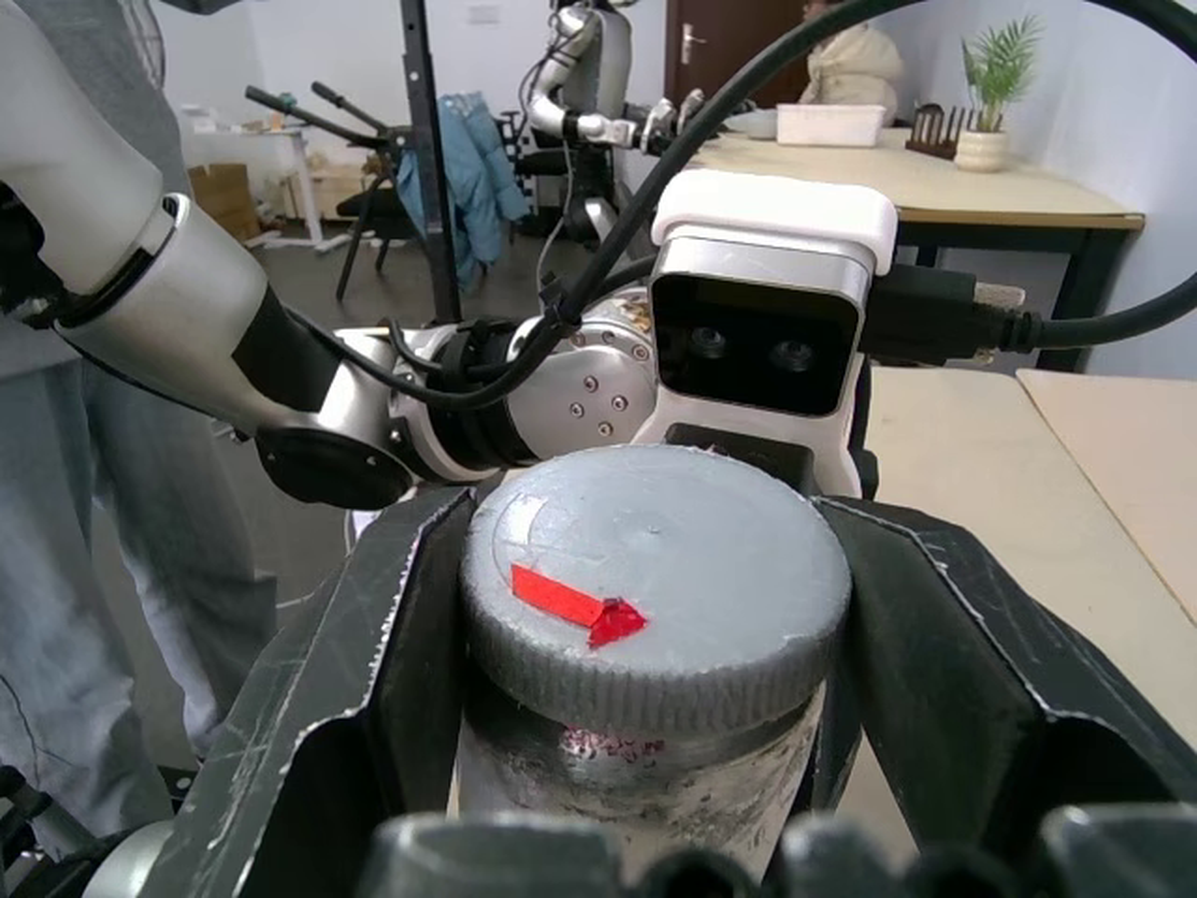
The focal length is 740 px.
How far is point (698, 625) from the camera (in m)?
0.077
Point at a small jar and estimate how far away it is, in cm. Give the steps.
Pixel: (670, 734)
Opposite edges: (468, 616), (820, 701)
Size in the image = sqrt((820 - 468)**2 + (701 - 616)**2) = 362 px
True size ~ 4.0 cm
Distance = focal length * true size / size in the image = 740 * 4.0 / 362 = 8.2 cm
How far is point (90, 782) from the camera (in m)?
0.864
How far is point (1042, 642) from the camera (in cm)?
6.4
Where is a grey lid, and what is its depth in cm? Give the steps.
Pixel: (734, 569)
Opposite edges: (464, 590), (848, 590)
Size in the image = 848 - 464 = 384 px
True size ~ 4.3 cm
Distance = focal length * true size / size in the image = 740 * 4.3 / 384 = 8.3 cm
